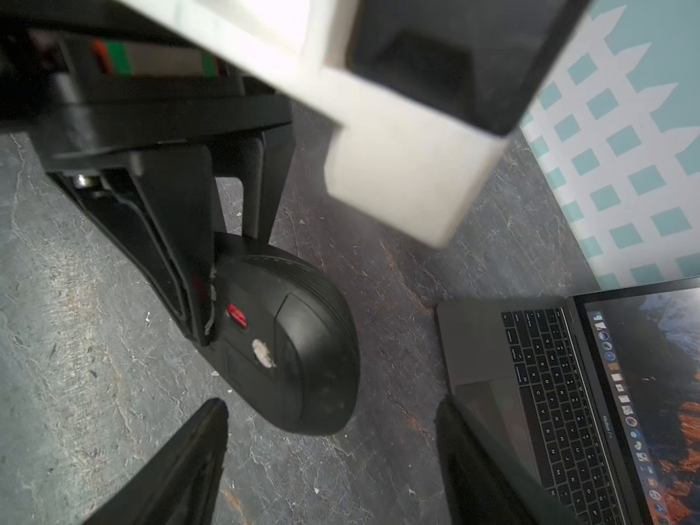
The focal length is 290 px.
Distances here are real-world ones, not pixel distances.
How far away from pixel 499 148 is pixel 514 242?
1.465 feet

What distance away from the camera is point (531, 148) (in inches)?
22.15

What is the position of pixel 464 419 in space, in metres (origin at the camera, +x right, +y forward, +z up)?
(0.031, 0.084, -0.040)

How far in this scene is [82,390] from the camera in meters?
0.22

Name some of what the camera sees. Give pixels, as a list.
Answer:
- black wireless mouse [290,345]

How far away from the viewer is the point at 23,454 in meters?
0.20

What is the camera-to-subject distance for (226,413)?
0.323 feet

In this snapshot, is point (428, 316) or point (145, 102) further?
point (428, 316)

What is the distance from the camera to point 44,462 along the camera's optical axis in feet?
0.66

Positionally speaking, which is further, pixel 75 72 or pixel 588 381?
pixel 588 381

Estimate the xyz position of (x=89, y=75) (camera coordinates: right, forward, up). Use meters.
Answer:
(-0.056, 0.058, 0.038)

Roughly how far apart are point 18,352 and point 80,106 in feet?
0.87

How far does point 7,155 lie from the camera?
237 mm

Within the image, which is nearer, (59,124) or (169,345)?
(59,124)

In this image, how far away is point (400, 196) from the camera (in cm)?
5.6

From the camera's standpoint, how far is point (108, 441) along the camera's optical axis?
217 mm

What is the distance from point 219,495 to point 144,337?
0.14 m

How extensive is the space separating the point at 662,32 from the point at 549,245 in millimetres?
280
